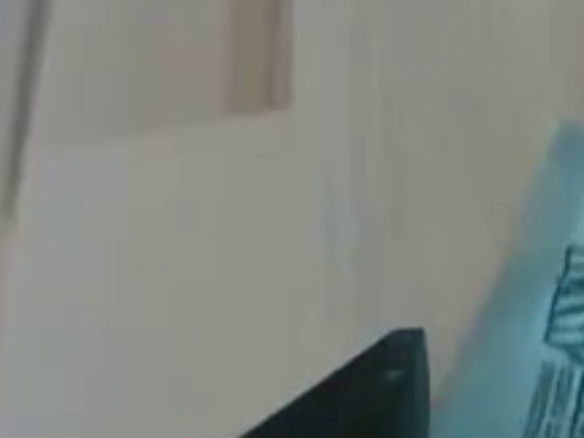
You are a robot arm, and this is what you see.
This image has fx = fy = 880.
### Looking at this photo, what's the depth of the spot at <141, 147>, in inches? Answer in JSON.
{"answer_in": 5.7}

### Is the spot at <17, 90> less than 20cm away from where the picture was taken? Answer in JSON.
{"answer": true}

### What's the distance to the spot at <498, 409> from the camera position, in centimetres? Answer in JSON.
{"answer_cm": 10.6}

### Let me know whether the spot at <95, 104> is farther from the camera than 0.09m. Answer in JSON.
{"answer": true}

